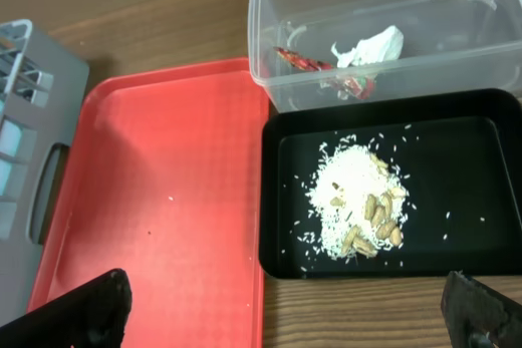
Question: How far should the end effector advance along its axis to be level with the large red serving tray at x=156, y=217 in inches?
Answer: 10.9 inches

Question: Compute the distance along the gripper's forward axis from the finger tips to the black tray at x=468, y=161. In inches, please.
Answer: 10.0 inches

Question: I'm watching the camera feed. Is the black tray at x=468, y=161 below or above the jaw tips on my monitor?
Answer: Above

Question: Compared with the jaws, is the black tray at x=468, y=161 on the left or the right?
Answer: Right

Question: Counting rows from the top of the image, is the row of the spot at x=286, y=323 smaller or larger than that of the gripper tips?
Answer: Larger

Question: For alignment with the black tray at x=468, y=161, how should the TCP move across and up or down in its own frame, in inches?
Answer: Right 7.8 inches, then down 2.8 inches

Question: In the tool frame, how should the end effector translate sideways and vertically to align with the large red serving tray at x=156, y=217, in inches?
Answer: Left 6.6 inches, then down 6.3 inches

